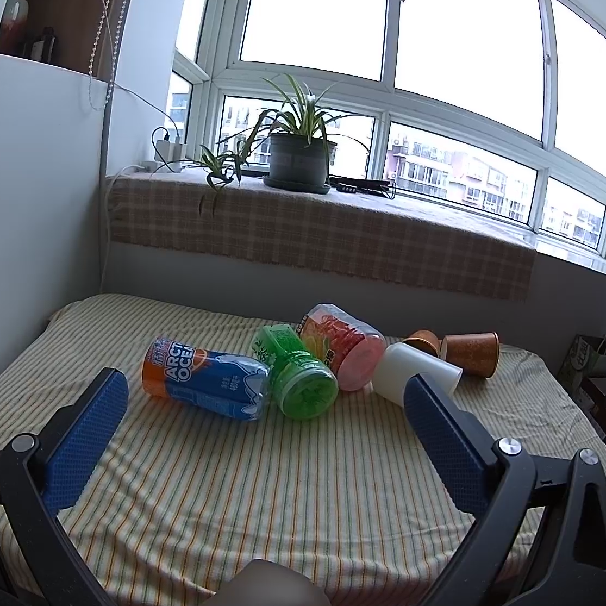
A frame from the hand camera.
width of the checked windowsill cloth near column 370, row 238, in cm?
approx. 13.8 cm
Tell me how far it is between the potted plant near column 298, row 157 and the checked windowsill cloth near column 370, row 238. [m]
approx. 0.222 m
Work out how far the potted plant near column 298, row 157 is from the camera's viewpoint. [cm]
approx. 65.0 cm
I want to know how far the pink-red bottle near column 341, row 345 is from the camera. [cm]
approx. 36.4 cm
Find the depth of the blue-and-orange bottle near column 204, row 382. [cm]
approx. 30.5 cm
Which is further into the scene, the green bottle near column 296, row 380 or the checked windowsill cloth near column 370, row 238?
the checked windowsill cloth
